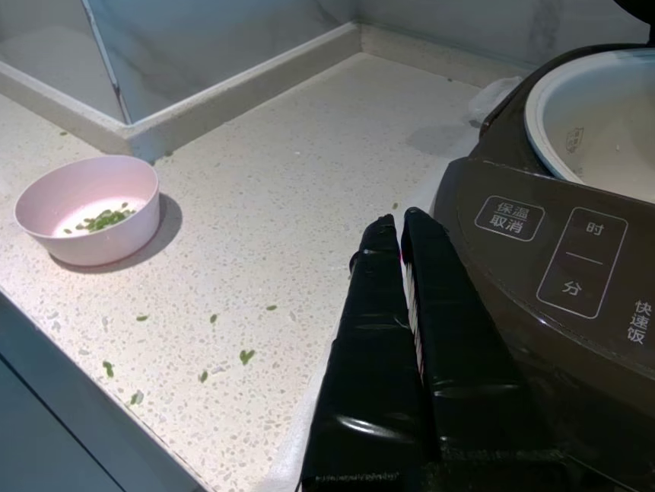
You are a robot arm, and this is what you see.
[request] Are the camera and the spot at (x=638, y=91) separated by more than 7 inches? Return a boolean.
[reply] true
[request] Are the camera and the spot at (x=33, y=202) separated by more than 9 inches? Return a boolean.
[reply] true
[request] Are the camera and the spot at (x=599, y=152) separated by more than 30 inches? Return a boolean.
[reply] false
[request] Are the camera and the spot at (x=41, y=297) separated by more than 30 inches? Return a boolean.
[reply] false
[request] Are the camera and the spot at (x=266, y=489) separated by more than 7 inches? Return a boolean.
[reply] true
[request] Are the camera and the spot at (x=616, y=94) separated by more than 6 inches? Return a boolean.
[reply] true
